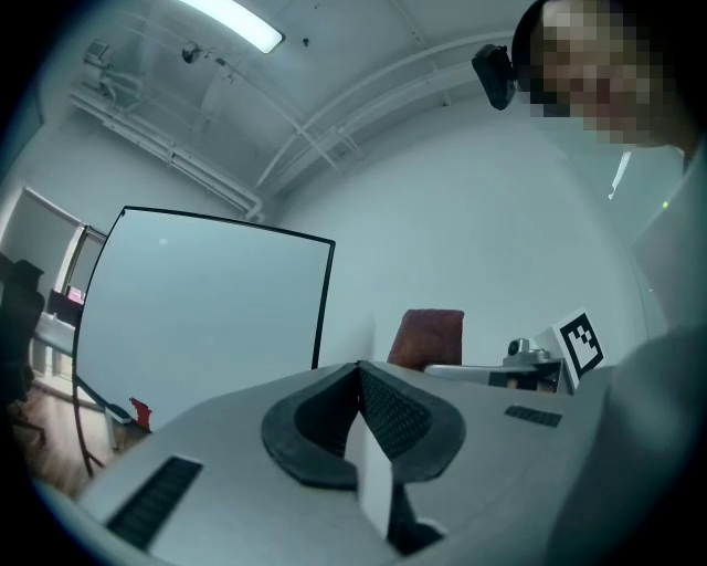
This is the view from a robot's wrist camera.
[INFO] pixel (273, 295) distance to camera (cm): 54.0
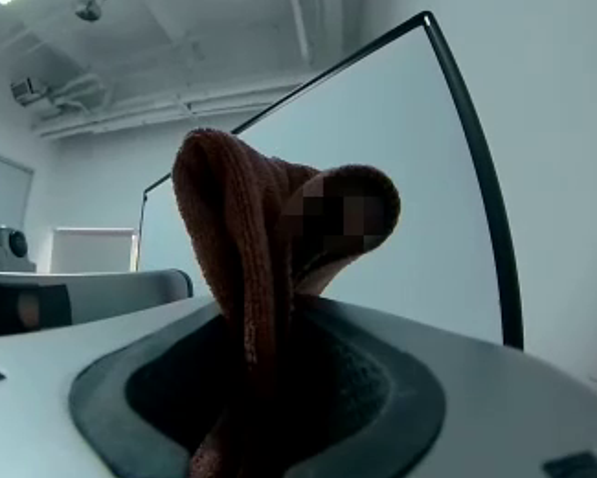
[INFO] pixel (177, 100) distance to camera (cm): 212.0
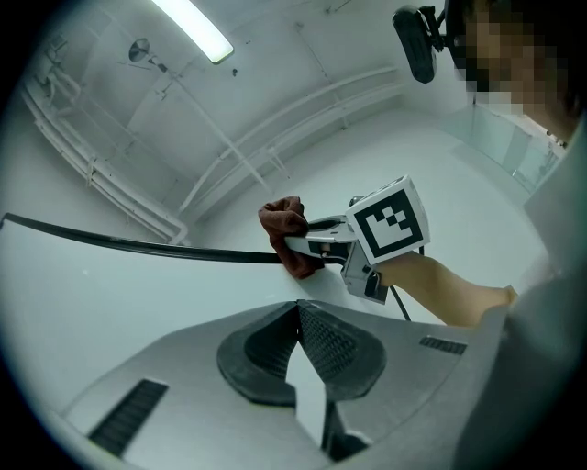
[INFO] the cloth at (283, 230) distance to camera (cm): 20.9
